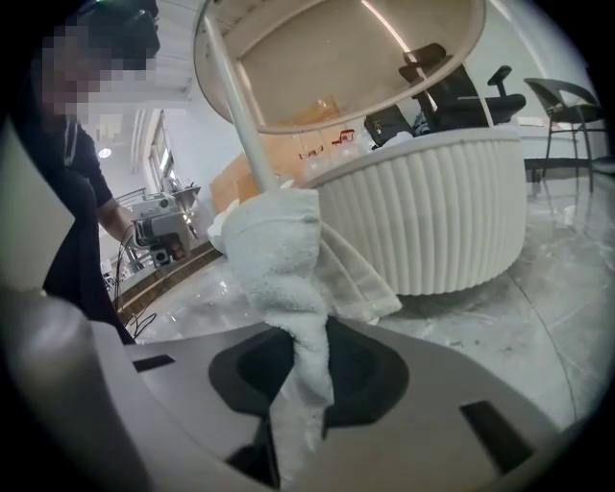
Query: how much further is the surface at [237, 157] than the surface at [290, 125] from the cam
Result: 1.1 ft.
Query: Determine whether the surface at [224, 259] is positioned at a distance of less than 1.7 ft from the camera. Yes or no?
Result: No.
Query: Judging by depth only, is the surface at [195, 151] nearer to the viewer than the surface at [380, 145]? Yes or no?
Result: No.
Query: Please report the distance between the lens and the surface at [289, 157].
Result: 4.0 ft.
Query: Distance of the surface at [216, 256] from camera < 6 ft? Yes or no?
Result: Yes.
